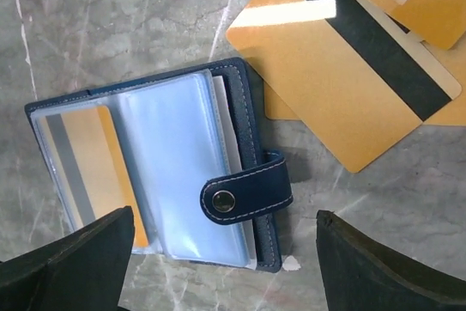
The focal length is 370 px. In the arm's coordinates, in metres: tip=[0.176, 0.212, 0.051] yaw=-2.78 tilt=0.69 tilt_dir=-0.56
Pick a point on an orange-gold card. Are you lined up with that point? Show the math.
Orange-gold card: at (435, 3)
Going straight down, the gripper lands at: (234, 205)
Offset right in the image ≈ 0.065 m
Offset up in the image ≈ 0.078 m
Image right, in the arm's axes = (cos(yaw), sin(yaw)) = (cos(-2.78), sin(-2.78)) = (-0.935, -0.354)
Image up, in the arm's axes = (-sin(yaw), cos(yaw)) = (0.354, -0.935)
Move = offset right · image right + offset up · image up = 0.065 · (-0.935, -0.354) + 0.078 · (0.354, -0.935) = (-0.033, -0.096) m
Target = tip + move = (0.176, 0.212) + (-0.033, -0.096) = (0.143, 0.116) m
Distance to move = √((-0.033)² + (-0.096)²) = 0.102 m
Lined up (within 0.02 m)? 0.102 ≥ 0.02, so no
